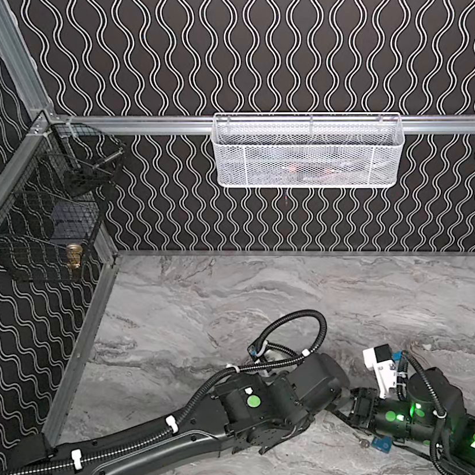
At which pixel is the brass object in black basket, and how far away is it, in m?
(74, 249), 0.828 m
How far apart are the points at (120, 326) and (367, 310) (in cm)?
62.1
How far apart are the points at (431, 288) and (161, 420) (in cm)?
87.0
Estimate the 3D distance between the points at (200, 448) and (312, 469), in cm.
45.0
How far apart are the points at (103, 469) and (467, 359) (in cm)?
83.9
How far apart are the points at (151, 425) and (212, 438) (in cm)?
6.9
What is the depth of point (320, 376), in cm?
52.7
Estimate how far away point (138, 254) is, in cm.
124.6
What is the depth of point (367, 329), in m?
1.07
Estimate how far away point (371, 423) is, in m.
0.66
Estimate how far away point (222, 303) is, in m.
1.11
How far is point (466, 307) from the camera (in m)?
1.11
